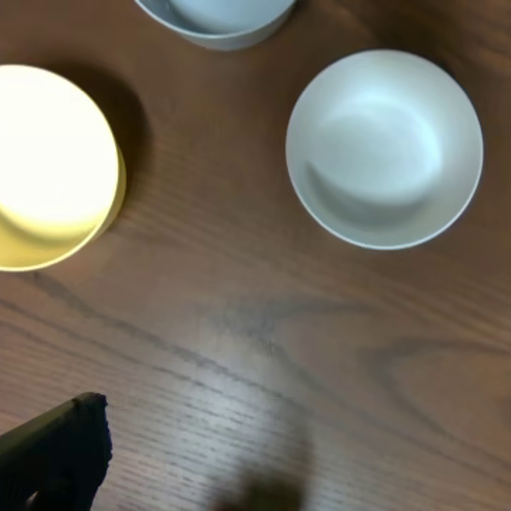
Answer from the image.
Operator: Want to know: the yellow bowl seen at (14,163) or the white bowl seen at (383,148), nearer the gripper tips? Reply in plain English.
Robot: Looks like the white bowl.
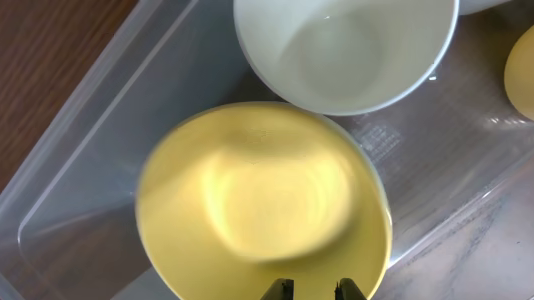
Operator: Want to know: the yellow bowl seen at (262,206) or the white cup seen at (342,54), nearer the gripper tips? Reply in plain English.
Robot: Looks like the yellow bowl.
